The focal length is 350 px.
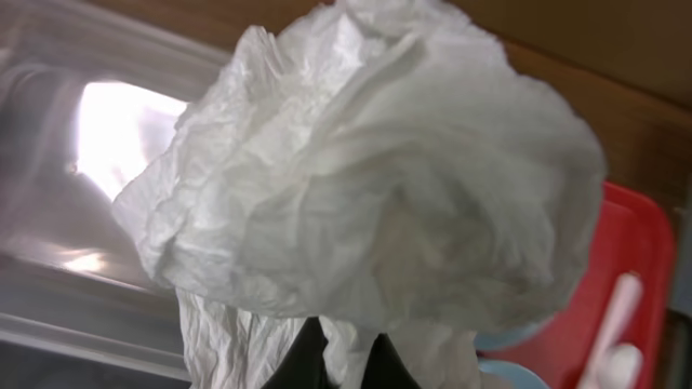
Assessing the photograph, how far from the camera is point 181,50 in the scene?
306mm

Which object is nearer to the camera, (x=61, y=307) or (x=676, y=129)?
(x=61, y=307)

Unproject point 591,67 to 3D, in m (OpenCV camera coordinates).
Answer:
(0.257, -0.135, 0.364)

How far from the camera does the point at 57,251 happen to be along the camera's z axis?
0.907 feet

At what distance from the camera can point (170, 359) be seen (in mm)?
282

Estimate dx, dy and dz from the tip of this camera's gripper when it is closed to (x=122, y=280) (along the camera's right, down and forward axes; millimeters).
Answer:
(-181, 35, 187)

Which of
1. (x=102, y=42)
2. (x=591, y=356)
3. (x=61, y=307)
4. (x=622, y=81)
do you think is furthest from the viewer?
(x=622, y=81)

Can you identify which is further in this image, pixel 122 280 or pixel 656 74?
pixel 656 74

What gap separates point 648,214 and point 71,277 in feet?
1.75

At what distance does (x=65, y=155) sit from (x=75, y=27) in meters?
0.11

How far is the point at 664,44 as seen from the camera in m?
0.31

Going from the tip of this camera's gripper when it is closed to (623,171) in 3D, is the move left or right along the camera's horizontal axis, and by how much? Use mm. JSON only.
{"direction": "right", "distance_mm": 291}

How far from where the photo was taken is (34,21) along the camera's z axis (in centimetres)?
28.5

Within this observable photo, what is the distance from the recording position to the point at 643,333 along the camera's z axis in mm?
338

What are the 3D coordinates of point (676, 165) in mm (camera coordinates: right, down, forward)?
(356, -32, 375)

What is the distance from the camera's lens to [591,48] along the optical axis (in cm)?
33.8

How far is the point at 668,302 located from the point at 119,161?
0.54m

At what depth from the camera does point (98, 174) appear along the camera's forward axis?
0.935ft

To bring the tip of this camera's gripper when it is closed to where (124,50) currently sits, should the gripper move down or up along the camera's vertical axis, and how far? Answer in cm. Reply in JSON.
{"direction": "up", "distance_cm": 15.8}

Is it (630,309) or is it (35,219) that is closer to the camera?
(35,219)

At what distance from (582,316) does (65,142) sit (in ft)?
1.61

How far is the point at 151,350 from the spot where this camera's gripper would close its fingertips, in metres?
0.26

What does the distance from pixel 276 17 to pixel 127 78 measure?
5.52 inches

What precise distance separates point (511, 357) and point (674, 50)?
12.49 inches

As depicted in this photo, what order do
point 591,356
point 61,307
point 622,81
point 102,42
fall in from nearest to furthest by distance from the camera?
point 61,307
point 102,42
point 591,356
point 622,81

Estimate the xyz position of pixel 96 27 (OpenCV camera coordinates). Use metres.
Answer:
(-0.213, -0.143, 0.295)

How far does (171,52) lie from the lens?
0.30 m
